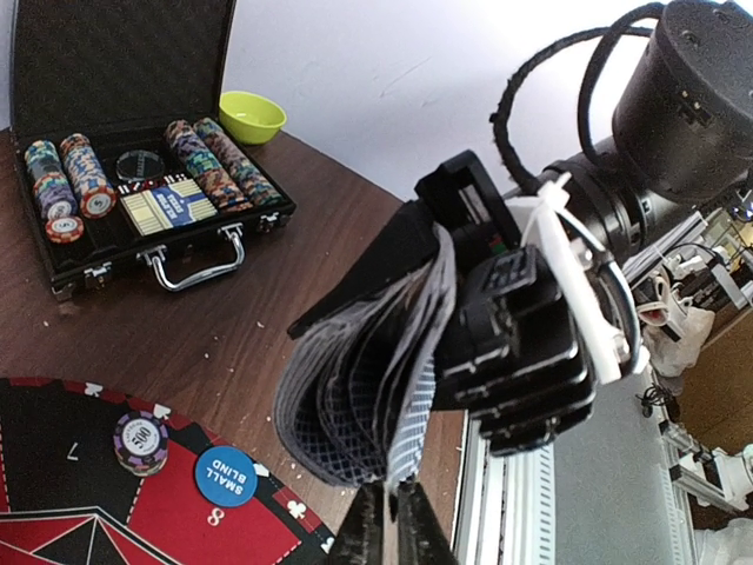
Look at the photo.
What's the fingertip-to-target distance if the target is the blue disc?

224 mm

